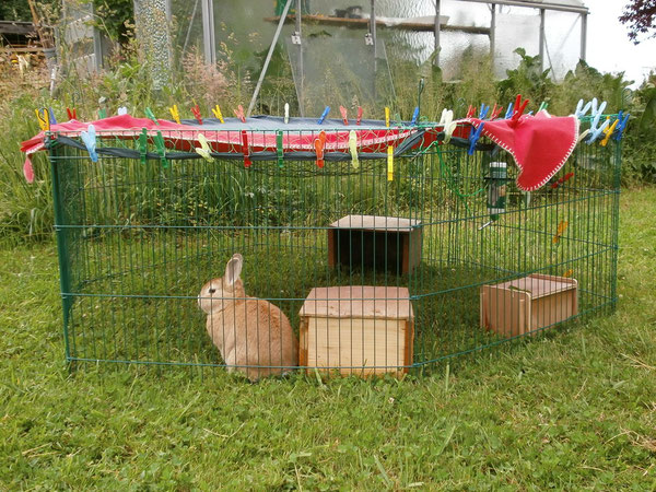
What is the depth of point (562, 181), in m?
3.492
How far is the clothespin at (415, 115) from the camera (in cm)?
320.3
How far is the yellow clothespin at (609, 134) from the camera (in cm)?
335.8
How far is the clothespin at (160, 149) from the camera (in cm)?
275.8
